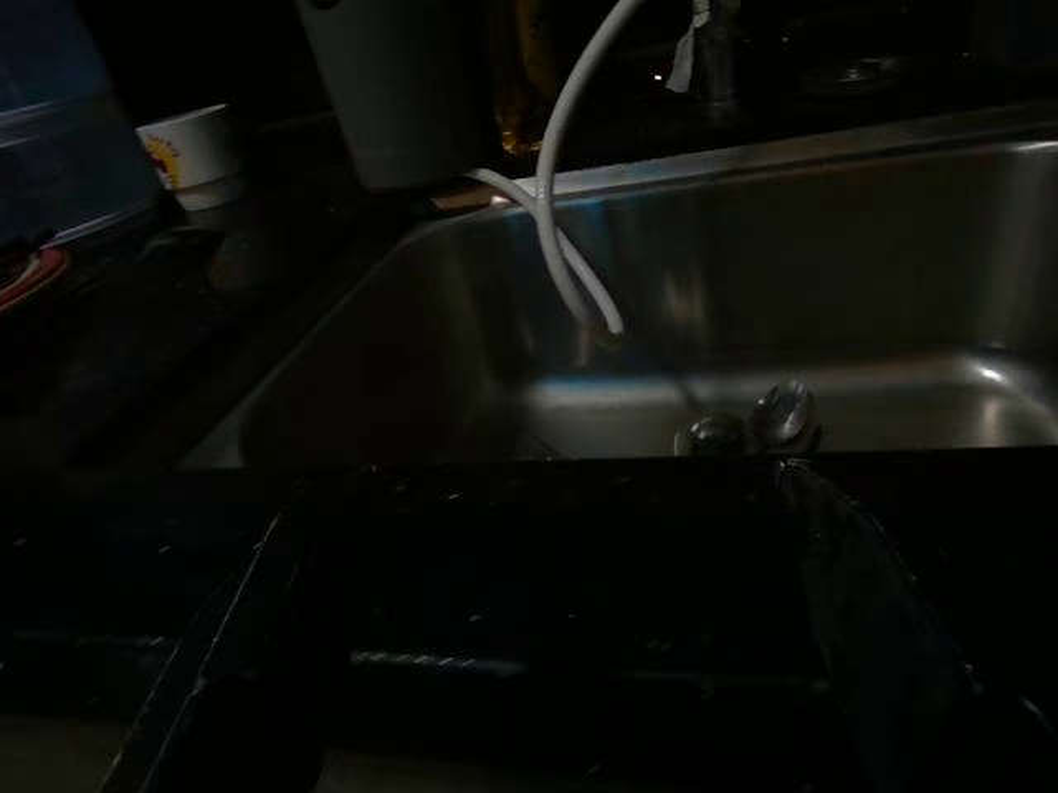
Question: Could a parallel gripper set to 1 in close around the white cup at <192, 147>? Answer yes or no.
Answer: No

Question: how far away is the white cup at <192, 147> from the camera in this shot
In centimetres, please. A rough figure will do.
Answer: 62 cm

